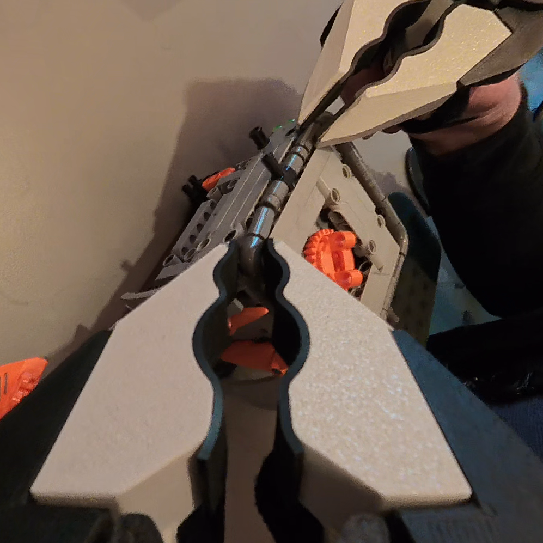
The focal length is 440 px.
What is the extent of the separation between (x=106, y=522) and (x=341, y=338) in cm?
5.5

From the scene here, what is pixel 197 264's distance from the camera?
116 millimetres

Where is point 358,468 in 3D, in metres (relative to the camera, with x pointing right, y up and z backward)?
(0.013, -0.030, -0.066)

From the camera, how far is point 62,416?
0.073 m

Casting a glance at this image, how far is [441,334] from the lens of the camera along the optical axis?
16.96 inches

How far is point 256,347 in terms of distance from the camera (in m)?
0.180

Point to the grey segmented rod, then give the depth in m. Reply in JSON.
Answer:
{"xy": [282, 184], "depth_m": 0.174}

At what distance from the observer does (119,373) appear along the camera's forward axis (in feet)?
0.268

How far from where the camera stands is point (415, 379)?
83mm

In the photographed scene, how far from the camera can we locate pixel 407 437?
0.234 ft

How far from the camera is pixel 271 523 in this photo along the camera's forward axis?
0.879 ft

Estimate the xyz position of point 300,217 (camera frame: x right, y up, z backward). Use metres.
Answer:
(0.011, 0.021, -0.178)
